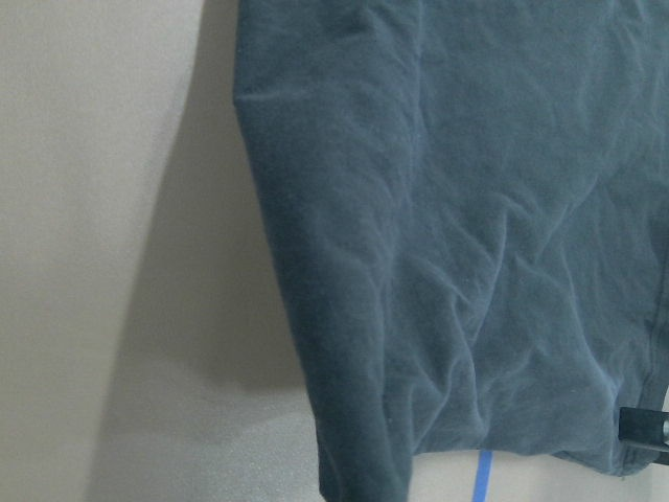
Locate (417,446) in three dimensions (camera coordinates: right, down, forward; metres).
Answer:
(0.036, 0.085, 0.215)

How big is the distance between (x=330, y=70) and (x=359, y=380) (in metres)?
0.11

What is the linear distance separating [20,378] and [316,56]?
5.79 inches

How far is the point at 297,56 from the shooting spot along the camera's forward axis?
180mm

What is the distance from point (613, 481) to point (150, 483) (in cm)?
30.3

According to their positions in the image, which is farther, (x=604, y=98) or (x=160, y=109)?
(x=604, y=98)

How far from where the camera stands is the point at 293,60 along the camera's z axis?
0.589 ft

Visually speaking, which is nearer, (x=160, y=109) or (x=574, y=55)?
(x=160, y=109)

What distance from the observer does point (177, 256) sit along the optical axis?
6.80 inches

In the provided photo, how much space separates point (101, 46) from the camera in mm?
159

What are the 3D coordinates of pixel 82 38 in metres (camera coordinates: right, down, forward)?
(-0.082, -0.070, 0.156)

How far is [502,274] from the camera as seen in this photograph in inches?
9.64

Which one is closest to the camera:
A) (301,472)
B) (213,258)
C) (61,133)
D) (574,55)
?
(61,133)

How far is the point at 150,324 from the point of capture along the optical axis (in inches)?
6.63

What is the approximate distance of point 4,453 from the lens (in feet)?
0.48

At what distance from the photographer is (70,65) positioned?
15.5 centimetres

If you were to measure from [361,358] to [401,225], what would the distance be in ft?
0.23

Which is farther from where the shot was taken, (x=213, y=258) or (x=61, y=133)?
(x=213, y=258)

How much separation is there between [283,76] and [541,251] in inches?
6.55

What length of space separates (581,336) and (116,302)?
24.6cm

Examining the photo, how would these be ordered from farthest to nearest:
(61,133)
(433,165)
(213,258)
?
1. (433,165)
2. (213,258)
3. (61,133)

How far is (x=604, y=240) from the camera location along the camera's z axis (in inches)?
11.87

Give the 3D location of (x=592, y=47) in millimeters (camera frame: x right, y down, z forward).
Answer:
(149, -120, 281)
